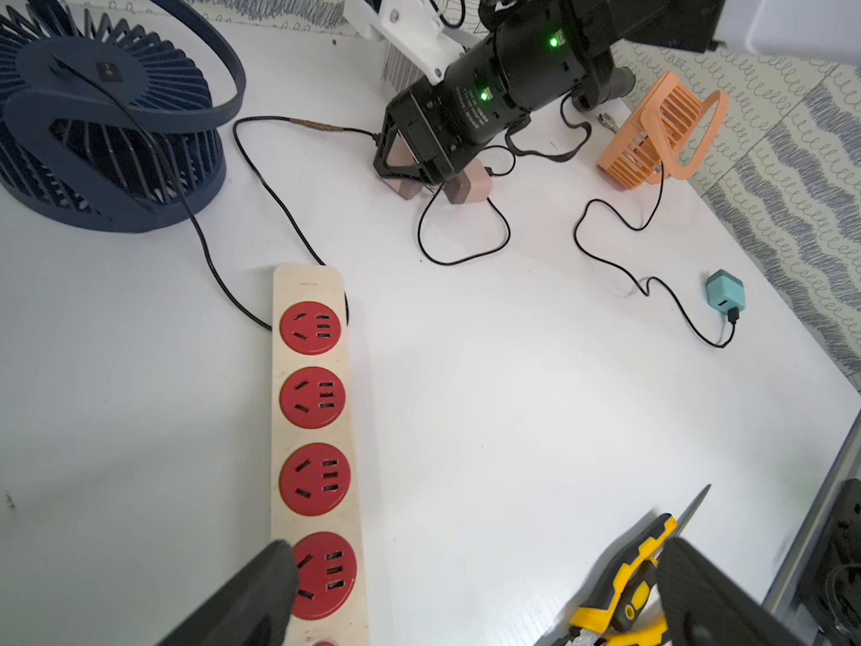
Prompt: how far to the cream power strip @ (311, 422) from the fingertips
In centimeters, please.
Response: 16.1 cm away.

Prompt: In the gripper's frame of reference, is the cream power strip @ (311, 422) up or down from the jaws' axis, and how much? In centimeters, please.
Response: Go 5.3 cm down.

